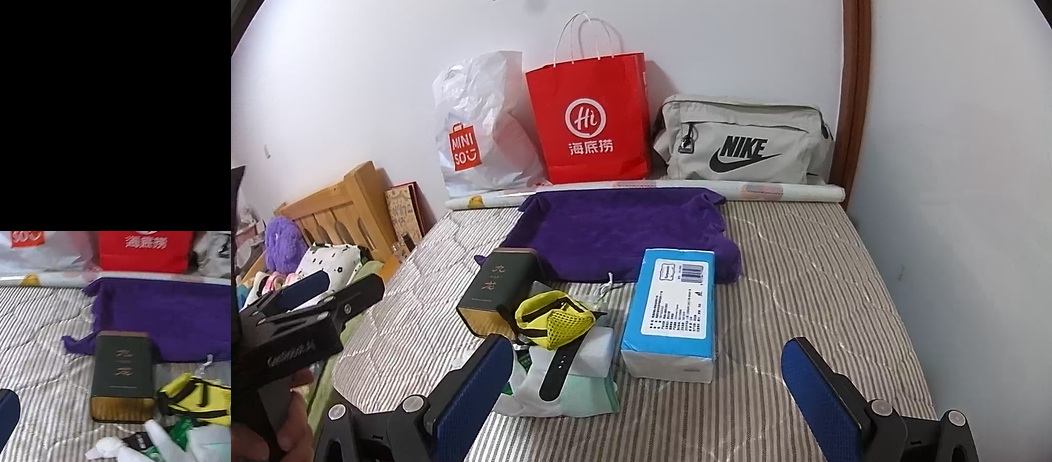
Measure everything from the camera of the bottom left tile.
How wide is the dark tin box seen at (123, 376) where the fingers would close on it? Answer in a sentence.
I'd put it at 7.7 cm.
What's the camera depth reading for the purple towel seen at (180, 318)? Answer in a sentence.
It's roughly 50.8 cm from the lens.
